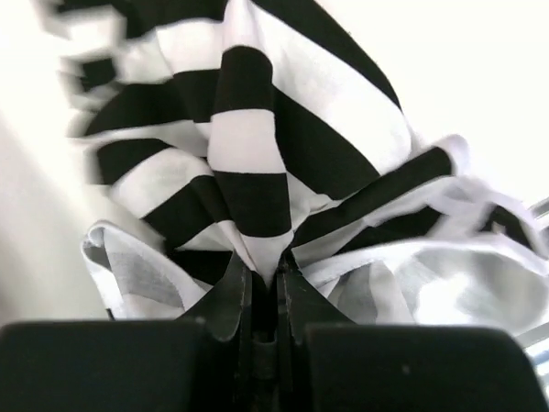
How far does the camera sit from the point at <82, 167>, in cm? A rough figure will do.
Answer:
23
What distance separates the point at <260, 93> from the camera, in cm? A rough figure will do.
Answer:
12
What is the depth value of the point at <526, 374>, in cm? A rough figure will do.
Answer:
3
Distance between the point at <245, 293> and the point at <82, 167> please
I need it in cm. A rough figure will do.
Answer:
18
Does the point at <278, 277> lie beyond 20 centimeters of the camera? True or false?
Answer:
false
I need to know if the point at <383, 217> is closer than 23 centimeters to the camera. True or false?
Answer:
true
